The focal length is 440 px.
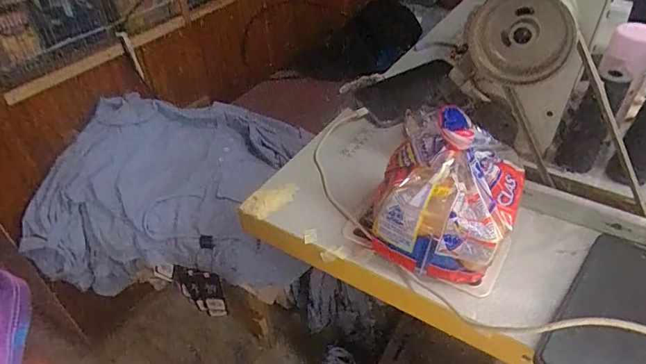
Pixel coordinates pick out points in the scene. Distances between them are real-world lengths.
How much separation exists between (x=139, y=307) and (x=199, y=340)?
8.34 inches

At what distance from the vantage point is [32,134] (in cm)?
79.1

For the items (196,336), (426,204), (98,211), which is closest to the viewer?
(426,204)

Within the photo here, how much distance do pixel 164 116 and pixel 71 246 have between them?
29.4 cm

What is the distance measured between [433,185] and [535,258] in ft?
0.891

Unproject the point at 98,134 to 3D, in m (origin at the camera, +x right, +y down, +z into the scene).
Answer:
(-0.397, -0.084, 0.784)

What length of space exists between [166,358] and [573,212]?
98.6 cm

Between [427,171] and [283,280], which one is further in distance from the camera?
[283,280]

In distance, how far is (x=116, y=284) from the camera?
37.47 inches

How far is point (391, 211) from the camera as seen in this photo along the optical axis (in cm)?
38.5

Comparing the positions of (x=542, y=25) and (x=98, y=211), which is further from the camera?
(x=98, y=211)

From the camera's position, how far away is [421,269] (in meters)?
0.396

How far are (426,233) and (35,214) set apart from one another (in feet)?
2.405

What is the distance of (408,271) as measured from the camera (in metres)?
0.402

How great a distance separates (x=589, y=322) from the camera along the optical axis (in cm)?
25.2

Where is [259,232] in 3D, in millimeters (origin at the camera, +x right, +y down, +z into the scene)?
(-68, 54, 475)

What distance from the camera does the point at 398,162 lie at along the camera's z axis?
426 mm

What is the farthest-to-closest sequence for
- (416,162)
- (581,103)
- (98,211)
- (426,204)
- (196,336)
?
(196,336) → (98,211) → (581,103) → (416,162) → (426,204)

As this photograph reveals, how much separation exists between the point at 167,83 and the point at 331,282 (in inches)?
21.86

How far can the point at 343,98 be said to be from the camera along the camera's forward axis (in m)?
0.710

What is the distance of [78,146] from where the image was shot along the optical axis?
80.0 centimetres

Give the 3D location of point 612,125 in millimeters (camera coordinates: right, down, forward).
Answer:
(282, -55, 431)

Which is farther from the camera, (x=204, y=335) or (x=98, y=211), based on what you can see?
(x=204, y=335)
